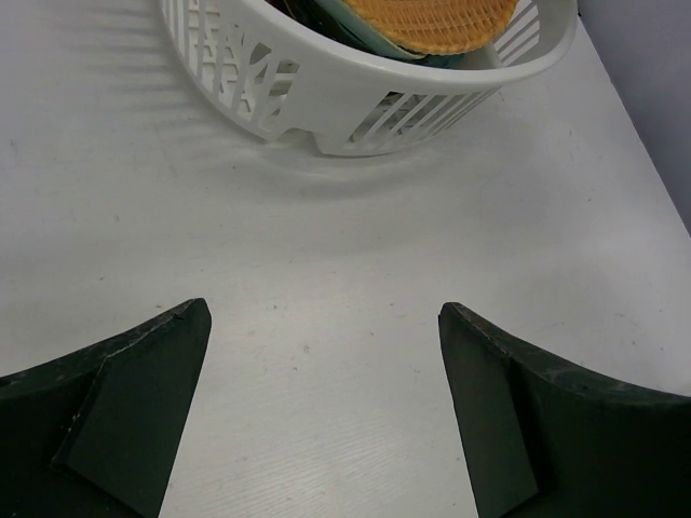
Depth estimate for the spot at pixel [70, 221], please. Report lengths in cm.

approximately 33.1 centimetres

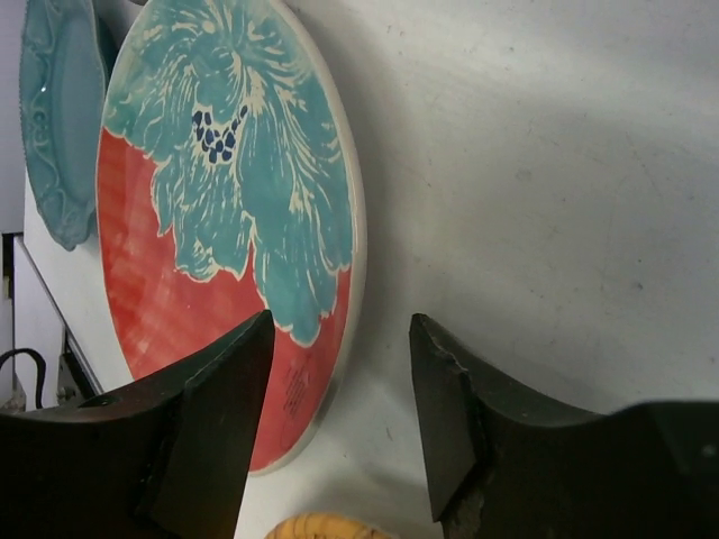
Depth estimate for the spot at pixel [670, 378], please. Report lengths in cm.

approximately 10.2 centimetres

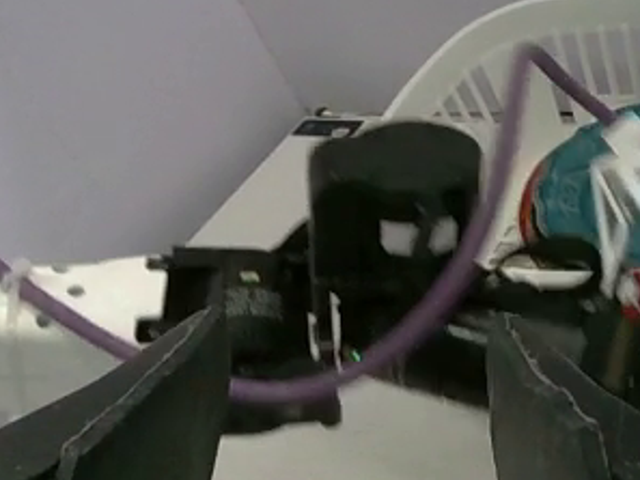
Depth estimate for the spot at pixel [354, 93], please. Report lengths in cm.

approximately 108.7 centimetres

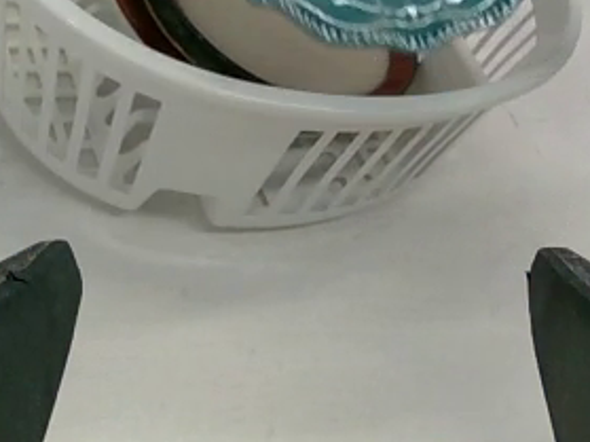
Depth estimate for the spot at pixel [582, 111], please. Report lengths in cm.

approximately 74.3 centimetres

